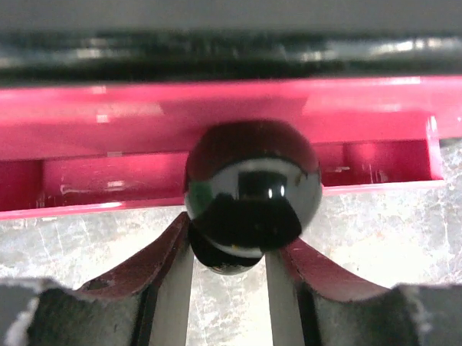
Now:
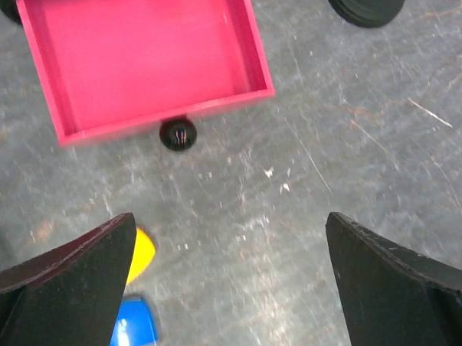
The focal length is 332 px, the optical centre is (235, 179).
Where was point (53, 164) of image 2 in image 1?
hidden
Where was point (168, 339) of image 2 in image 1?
out of view
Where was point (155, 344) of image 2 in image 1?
out of view
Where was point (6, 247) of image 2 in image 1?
out of view
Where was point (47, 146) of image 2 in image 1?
hidden
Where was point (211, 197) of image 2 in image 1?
out of view
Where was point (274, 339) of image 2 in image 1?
out of view
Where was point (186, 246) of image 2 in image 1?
out of view
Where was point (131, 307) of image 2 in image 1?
out of view
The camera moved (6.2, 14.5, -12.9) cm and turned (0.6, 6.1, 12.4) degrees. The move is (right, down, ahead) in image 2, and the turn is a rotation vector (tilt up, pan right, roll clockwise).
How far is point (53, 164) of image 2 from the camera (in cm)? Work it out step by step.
In image 1: hidden, so can't triangulate
Estimated depth ≈ 32.0 cm
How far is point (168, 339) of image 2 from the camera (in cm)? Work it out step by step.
In image 1: out of view, so can't triangulate
Estimated depth ≈ 32.2 cm
